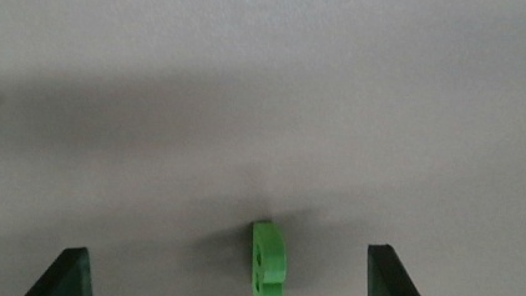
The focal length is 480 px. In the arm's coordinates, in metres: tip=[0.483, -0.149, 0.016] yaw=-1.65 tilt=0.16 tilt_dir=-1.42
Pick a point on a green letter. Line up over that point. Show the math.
Green letter: pixel (268, 265)
Going straight down, the gripper lands at: (225, 229)
Offset right in the image ~ 0.011 m
Offset up in the image ~ -0.001 m
Image right, in the arm's axes = (cos(yaw), sin(yaw)) = (cos(-1.65), sin(-1.65)) = (-0.079, -0.997)
Image up, in the arm's axes = (-sin(yaw), cos(yaw)) = (0.997, -0.079)
Move = offset right * image right + offset up * image up = 0.011 * (-0.079, -0.997) + (-0.001) * (0.997, -0.079) = (-0.002, -0.011) m
Target = tip + move = (0.483, -0.149) + (-0.002, -0.011) = (0.481, -0.160) m
Length of the move = sqrt((-0.002)**2 + (-0.011)**2) = 0.011 m
Lined up already (within 0.02 m)? 0.011 < 0.02, so yes
